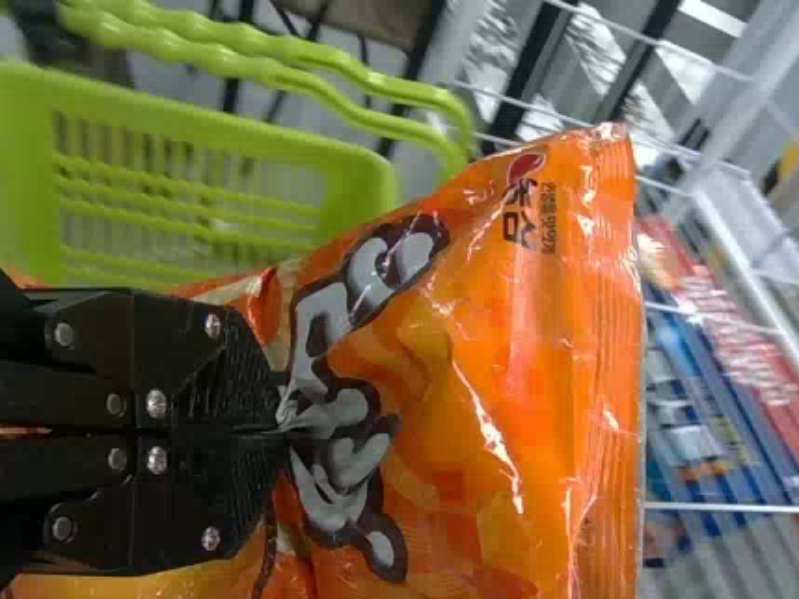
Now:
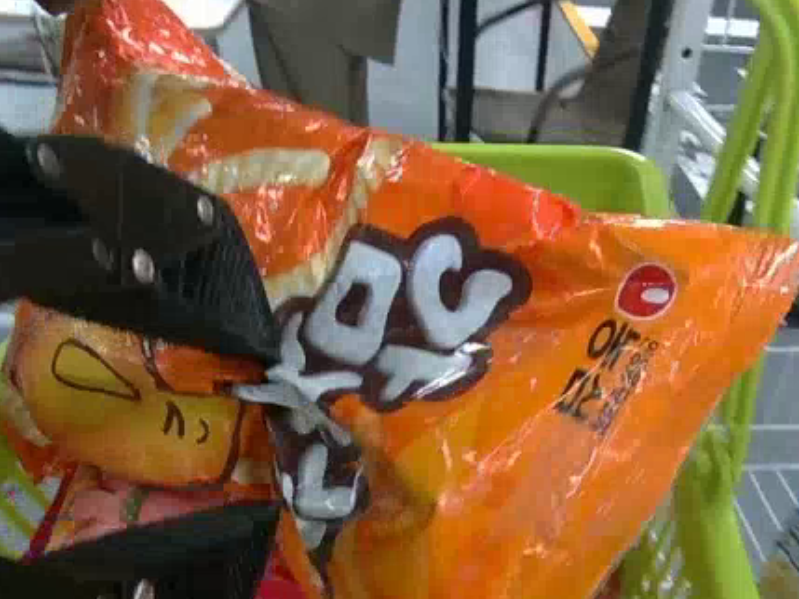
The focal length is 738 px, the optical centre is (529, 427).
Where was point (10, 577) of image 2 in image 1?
on the gripper
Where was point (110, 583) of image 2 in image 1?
on the gripper
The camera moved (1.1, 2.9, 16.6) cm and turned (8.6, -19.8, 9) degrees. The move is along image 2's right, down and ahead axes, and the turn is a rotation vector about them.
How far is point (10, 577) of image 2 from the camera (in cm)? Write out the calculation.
Match in image 1: it moves with the camera, so can't triangulate
Depth by eye: about 9.7 cm
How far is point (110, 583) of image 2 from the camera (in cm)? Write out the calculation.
Match in image 1: it moves with the camera, so can't triangulate
Depth by eye: about 11.3 cm
